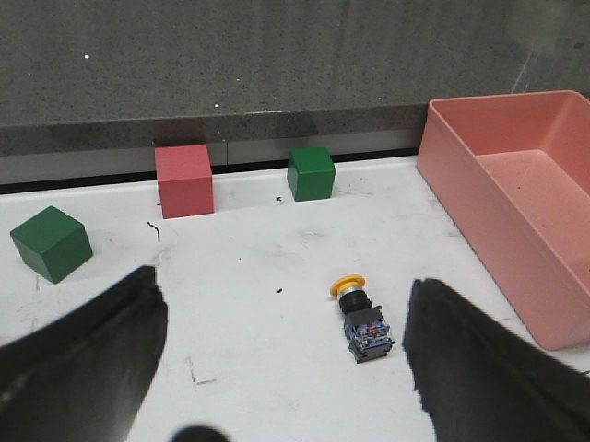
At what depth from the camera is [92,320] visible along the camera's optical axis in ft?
0.271

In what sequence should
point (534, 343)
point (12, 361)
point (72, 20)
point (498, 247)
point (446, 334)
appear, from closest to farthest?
point (12, 361) < point (446, 334) < point (534, 343) < point (498, 247) < point (72, 20)

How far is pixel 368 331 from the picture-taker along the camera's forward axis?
1.352 ft

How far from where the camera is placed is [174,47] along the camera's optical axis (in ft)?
2.088

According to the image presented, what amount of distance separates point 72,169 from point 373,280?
378 mm

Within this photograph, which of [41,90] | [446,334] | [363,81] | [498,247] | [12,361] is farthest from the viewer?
[363,81]

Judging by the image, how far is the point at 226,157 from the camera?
58.7 cm

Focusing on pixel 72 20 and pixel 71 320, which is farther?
pixel 72 20

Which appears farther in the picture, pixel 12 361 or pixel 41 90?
pixel 41 90

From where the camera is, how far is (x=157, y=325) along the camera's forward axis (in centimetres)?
10.4

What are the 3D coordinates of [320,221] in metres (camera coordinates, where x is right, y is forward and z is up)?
(0.030, 0.547, -0.026)

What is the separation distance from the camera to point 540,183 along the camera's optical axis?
63.3 centimetres

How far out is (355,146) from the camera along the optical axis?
624 mm

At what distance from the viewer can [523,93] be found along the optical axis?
617 millimetres

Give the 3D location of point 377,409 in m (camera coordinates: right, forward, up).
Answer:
(0.069, 0.386, -0.177)

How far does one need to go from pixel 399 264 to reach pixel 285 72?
299mm

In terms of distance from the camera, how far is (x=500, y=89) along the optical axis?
65.2 centimetres

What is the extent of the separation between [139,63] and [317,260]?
349 millimetres

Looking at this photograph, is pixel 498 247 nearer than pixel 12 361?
No

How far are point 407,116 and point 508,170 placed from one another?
0.180m

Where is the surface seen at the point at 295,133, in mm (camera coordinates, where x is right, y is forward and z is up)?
(0, 573, 86)

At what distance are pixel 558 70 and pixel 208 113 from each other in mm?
562

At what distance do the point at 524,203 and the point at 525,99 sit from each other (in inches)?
5.66
